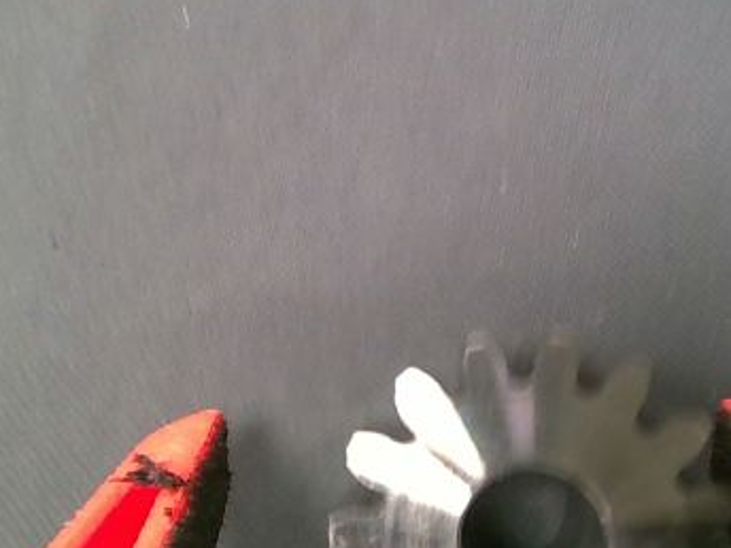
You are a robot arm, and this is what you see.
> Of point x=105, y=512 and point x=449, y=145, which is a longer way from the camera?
Point x=449, y=145
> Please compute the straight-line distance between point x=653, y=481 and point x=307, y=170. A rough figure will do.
2 in
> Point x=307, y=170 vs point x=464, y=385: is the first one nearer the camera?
No
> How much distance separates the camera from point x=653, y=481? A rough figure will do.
3 in
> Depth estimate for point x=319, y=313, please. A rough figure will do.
4 in
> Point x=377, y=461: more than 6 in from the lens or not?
No
